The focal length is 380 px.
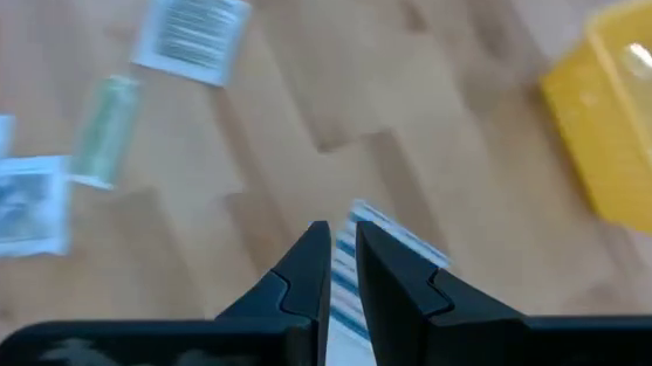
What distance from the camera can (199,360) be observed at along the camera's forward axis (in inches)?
1.41

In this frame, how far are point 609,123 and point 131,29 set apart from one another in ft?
0.807

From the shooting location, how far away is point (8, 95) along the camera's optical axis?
0.194 metres

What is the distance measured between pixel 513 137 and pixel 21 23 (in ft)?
0.916

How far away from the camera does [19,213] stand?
19.0 centimetres

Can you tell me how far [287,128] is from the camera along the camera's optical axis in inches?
8.18

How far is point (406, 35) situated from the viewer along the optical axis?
0.219m

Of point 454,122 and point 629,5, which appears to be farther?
point 454,122

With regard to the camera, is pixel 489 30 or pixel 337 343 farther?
pixel 489 30

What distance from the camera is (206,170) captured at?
0.202 metres

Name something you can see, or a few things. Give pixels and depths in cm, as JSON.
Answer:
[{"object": "blue-striped packet", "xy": [345, 284], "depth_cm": 20.3}]

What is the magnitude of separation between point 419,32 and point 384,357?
190 millimetres

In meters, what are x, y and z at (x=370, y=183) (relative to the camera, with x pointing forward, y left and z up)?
(0.210, -0.024, 0.000)

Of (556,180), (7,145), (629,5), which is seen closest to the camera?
(629,5)

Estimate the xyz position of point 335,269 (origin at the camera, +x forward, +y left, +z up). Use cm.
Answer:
(20.4, -0.5, -4.6)

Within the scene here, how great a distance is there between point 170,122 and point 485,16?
0.191 meters

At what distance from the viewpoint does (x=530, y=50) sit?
0.226 metres

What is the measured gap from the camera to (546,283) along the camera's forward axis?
0.702 ft
